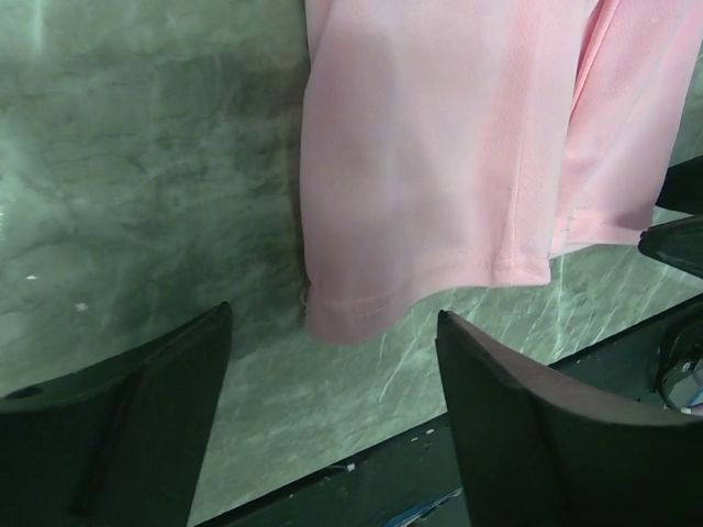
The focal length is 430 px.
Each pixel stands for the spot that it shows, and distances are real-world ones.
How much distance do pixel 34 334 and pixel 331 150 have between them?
0.104 m

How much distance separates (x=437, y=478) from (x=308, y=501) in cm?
9.2

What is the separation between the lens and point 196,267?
14.3 cm

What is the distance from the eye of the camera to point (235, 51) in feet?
0.404

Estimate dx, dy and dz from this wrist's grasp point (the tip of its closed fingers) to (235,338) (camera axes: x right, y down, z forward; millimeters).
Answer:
(-37, 9, 11)

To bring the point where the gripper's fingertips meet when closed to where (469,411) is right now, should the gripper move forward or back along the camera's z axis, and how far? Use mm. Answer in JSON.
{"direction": "back", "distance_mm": 42}

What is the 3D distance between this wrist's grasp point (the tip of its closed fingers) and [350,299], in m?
0.009

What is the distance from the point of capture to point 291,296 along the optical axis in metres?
0.165

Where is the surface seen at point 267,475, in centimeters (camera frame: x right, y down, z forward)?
(-3.8, 9.7, 19.7)

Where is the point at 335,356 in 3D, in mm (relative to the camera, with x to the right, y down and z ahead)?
(-6, 39, 189)

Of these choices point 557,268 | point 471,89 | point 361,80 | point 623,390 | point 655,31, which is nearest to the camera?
point 361,80

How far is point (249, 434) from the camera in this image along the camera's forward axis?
0.182m

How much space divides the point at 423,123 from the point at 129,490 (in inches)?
5.19

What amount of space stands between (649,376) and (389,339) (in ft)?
1.027

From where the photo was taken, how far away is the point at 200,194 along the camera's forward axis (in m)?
0.134

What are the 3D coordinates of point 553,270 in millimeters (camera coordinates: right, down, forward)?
(116, 2, 245)

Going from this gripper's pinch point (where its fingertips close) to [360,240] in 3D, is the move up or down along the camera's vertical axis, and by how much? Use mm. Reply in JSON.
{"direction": "up", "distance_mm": 26}

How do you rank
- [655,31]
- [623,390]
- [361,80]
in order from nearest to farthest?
[361,80]
[655,31]
[623,390]

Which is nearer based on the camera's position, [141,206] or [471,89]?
[141,206]

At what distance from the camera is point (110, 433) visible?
7.6 centimetres

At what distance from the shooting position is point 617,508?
0.176 ft

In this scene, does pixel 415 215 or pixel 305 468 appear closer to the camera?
pixel 415 215

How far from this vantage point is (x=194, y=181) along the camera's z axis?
0.433 ft

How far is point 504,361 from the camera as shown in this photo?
95mm

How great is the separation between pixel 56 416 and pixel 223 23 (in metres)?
0.107

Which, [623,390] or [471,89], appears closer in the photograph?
[471,89]

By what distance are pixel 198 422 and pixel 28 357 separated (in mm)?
58
